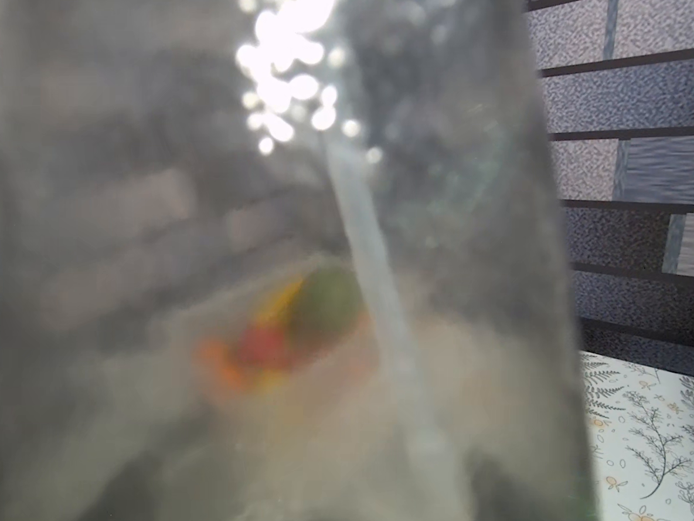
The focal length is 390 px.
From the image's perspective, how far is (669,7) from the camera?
0.503 metres

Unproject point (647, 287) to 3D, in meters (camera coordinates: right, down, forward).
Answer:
(0.423, 0.035, 0.608)

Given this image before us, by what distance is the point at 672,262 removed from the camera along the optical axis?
58.3cm

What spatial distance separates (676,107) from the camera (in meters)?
0.530

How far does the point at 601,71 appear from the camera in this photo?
55.6 centimetres

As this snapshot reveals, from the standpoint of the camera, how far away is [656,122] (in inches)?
21.44

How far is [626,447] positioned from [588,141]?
1.216ft

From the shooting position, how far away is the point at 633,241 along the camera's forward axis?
0.600 m

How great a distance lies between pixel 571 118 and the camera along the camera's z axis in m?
0.590

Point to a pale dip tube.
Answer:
[374, 264]

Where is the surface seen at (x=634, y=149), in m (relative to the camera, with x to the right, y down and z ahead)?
(0.381, -0.140, 0.566)

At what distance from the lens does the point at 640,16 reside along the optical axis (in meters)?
0.518

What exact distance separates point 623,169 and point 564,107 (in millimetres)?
113

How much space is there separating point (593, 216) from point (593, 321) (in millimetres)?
157

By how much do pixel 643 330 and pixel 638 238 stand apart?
0.131 metres
